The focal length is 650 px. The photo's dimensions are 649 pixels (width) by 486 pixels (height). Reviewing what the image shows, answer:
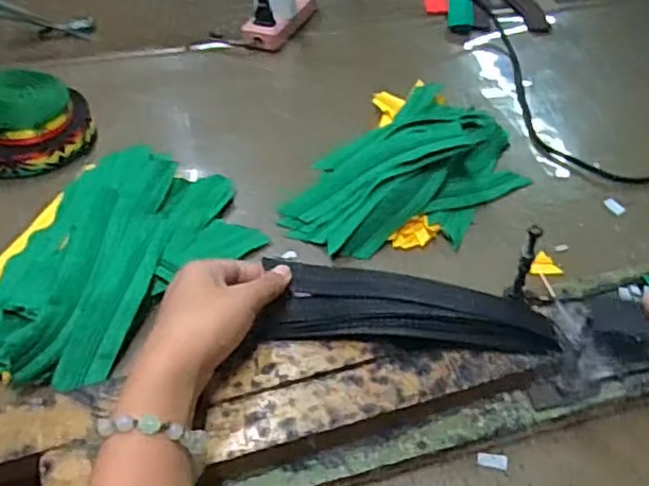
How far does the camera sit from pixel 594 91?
0.73m

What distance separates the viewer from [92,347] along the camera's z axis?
18.71 inches

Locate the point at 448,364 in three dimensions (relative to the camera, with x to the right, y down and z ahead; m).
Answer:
(0.082, 0.080, 0.422)

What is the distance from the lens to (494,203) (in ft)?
1.95

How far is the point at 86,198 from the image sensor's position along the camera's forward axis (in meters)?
0.56

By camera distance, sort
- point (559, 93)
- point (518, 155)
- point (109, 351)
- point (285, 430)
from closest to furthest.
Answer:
point (285, 430) < point (109, 351) < point (518, 155) < point (559, 93)

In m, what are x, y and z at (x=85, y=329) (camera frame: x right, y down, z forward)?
(-0.158, 0.059, 0.475)

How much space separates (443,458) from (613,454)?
0.12m

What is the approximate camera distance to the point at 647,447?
41.2 cm

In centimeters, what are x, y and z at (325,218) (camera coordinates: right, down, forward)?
(0.3, -2.1, 56.7)

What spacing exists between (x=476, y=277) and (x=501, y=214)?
0.287 feet

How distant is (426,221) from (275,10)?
1.225 ft

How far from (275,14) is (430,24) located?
0.20 m

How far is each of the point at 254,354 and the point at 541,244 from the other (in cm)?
27.2

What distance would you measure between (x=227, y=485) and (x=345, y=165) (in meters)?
0.29

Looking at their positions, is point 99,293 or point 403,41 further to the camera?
point 403,41

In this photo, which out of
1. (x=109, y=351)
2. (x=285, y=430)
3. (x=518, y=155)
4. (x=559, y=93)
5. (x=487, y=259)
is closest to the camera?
(x=285, y=430)

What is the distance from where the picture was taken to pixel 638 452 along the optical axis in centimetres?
41.0

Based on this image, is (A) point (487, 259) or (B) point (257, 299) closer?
(B) point (257, 299)

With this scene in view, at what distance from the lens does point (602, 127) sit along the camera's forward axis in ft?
2.21

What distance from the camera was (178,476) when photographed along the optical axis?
0.34 meters

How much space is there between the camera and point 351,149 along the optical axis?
0.61 m

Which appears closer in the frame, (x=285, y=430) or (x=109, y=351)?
(x=285, y=430)
